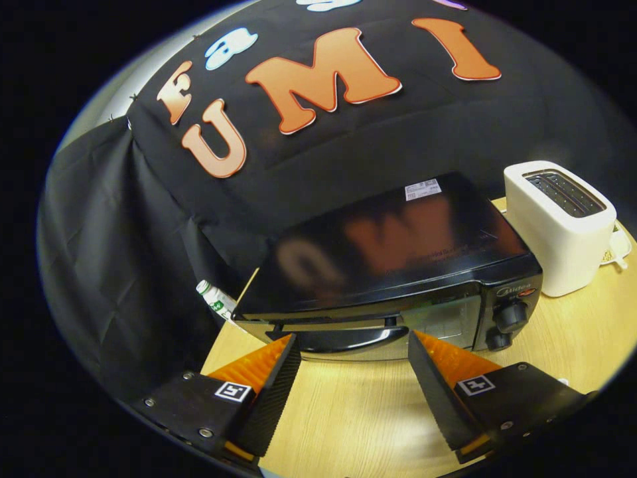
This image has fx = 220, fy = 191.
What's the distance to the surface at (283,153) from the camera position? Reply in plain English.
=> Roughly 0.59 metres from the viewpoint.
Find the depth of the surface at (227,307). Reply in plain English.
=> 0.42 metres or so.
How far does the surface at (433,401) lie from the point of view of this shot? Reply in plain English.
=> The surface at (433,401) sits about 0.06 metres away.
Which is the closer of the two, the surface at (499,322) or the surface at (231,118)? Reply in plain English.
=> Closer: the surface at (499,322)
What's the distance from my viewpoint to the surface at (396,276)? Reply in plain English.
=> The surface at (396,276) sits about 0.15 metres away.
